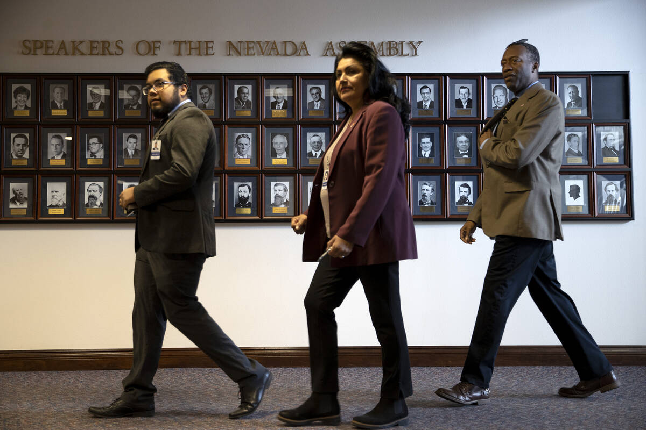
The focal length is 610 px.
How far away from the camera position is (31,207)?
407 cm

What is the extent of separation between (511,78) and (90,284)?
2976 mm

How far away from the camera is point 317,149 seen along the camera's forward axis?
13.6ft

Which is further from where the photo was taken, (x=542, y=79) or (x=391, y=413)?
(x=542, y=79)

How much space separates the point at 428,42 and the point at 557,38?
0.90 m

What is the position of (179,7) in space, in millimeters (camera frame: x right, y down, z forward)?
(-983, -1422, 4152)

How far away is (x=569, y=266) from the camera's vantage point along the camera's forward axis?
419 centimetres

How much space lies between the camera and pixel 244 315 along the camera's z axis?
4141 mm

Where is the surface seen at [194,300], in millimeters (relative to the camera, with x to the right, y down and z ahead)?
(-599, 401, 2828)

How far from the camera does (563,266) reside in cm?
419

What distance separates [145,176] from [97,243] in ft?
4.63

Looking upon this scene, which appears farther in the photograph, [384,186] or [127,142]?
[127,142]

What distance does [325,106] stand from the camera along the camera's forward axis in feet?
13.7

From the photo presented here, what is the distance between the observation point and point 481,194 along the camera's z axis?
10.5 feet

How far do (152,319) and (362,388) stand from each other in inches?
50.1

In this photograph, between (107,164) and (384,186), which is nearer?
(384,186)

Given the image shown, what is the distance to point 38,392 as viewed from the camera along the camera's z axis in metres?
3.38

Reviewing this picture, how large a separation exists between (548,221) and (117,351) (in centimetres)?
286

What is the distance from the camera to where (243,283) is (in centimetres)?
415

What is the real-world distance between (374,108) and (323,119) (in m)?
1.70

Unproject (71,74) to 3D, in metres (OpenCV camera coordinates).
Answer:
(-1.70, -0.95, 4.09)
